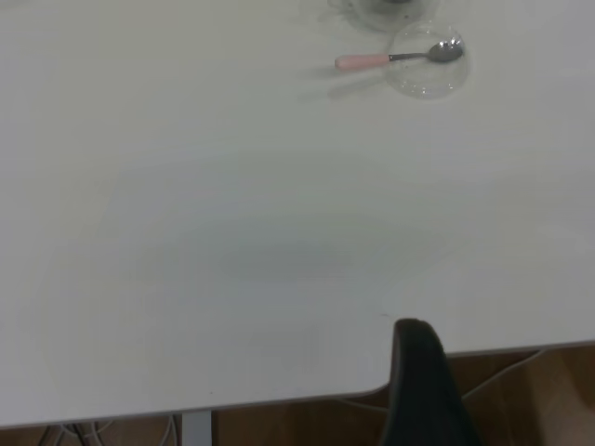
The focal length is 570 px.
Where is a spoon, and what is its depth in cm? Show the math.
Position in the image: (444, 51)
Edges: (336, 68), (462, 48)
Apparent size = √((462 − 336)² + (68 − 48)²) = 128 px
Real size ≈ 13.0 cm
Distance = focal length × real size ÷ apparent size = 570 × 13.0 ÷ 128 = 57.9 cm
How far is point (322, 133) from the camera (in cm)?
54.8
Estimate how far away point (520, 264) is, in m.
0.490
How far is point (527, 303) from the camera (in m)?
0.476
